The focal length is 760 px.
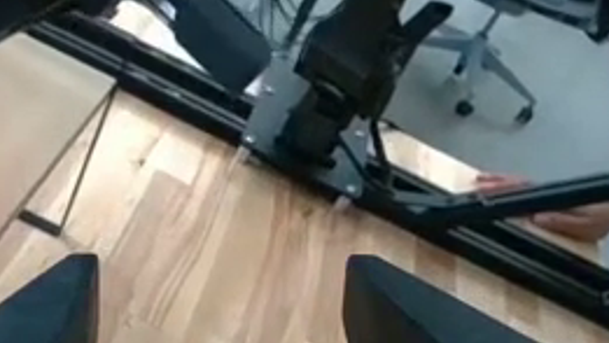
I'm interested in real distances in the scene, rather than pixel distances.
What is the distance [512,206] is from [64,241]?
42.2cm

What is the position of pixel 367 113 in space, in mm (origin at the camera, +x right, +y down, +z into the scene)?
(56, -55, 737)

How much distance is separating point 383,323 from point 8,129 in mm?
347

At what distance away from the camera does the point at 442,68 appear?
11.134 feet

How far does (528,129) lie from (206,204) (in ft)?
9.154

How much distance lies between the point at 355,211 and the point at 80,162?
279 millimetres

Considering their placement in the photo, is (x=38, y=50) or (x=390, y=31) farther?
(x=390, y=31)

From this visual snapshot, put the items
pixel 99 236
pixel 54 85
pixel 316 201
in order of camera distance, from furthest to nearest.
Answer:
pixel 316 201 → pixel 99 236 → pixel 54 85

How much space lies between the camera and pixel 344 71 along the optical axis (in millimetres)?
684

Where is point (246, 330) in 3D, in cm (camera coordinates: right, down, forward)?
(-4.6, 11.9, 57.4)

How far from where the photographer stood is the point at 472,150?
9.541ft

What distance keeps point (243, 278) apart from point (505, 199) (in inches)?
10.95

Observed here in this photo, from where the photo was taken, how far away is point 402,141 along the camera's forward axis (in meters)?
0.919

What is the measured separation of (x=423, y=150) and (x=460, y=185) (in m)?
0.059

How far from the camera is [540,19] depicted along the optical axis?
4479 millimetres

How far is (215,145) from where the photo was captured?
0.740 metres

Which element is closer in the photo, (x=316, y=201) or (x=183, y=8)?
(x=183, y=8)

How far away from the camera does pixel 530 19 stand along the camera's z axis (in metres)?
4.420

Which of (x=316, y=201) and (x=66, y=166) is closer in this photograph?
(x=66, y=166)

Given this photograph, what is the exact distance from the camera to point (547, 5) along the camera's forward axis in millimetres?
3282

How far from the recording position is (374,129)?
0.777 meters

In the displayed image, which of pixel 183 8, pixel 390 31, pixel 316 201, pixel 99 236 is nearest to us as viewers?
pixel 183 8

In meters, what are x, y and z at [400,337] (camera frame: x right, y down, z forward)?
(0.010, 0.019, 0.091)
